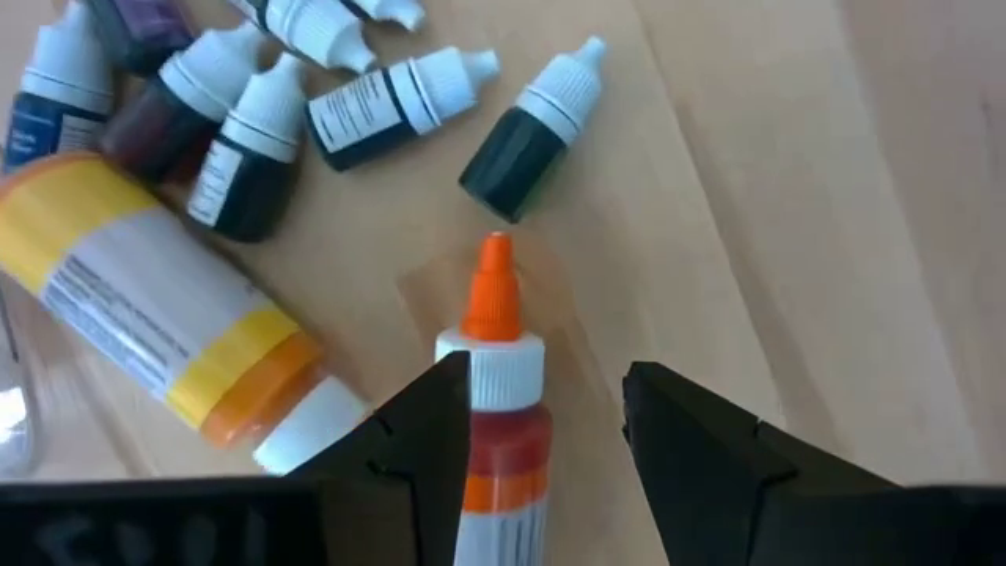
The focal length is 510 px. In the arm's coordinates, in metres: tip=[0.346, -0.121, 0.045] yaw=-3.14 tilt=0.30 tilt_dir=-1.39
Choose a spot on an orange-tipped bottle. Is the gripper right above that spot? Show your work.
Orange-tipped bottle: pixel (500, 533)
Going straight down, the gripper lands at: (552, 359)
Gap right in the image ≈ -0.012 m
Gap up in the image ≈ -0.042 m
Image right, in the arm's axes = (cos(yaw), sin(yaw)) = (cos(-3.14), sin(-3.14)) = (-1.000, -0.002)
Image up, in the arm's axes = (-sin(yaw), cos(yaw)) = (0.002, -1.000)
Move = gap right × image right + gap up × image up = -0.012 × (-1.000, -0.002) + (-0.042) × (0.002, -1.000) = (0.012, 0.042) m
New position = tip + move = (0.346, -0.121) + (0.012, 0.042) = (0.358, -0.079) m
Distance to move = √(0.012² + 0.042²) = 0.044 m
Lined up (within 0.02 m)? 0.044 ≥ 0.02, so no
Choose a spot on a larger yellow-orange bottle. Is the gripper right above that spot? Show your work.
Larger yellow-orange bottle: pixel (99, 250)
Going straight down, the gripper lands at: (552, 359)
Gap right in the image ≈ -0.102 m
Gap up in the image ≈ 0.027 m
Image right, in the arm's axes = (cos(yaw), sin(yaw)) = (cos(-3.14), sin(-3.14)) = (-1.000, -0.002)
Image up, in the arm's axes = (-sin(yaw), cos(yaw)) = (0.002, -1.000)
Move = gap right × image right + gap up × image up = -0.102 × (-1.000, -0.002) + 0.027 × (0.002, -1.000) = (0.102, -0.027) m
New position = tip + move = (0.346, -0.121) + (0.102, -0.027) = (0.448, -0.148) m
Distance to move = √(0.102² + (-0.027)²) = 0.106 m
Lined up (within 0.02 m)? 0.106 ≥ 0.02, so no
